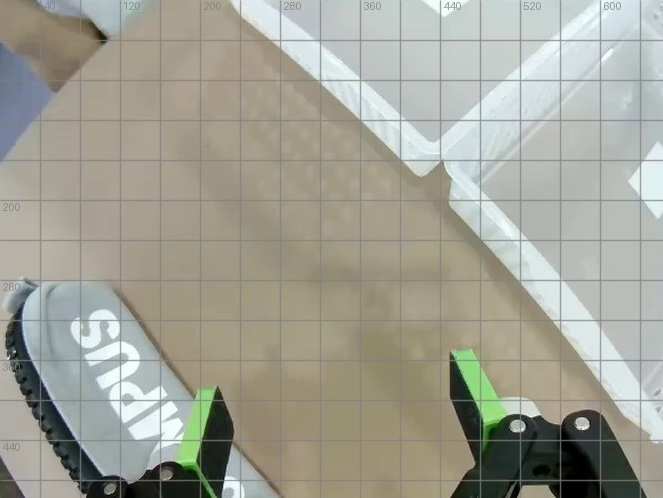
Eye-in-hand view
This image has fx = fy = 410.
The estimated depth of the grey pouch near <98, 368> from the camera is 20.9cm.
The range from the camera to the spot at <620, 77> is 23.8cm.
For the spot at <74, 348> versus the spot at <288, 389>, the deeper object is the spot at <288, 389>.
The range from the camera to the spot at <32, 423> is 26.0cm.
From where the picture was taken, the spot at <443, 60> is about 25.6cm away.
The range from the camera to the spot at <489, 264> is 23.7cm.
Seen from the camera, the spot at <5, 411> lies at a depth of 26.5cm.
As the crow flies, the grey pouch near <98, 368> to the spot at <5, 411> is 18.3cm.
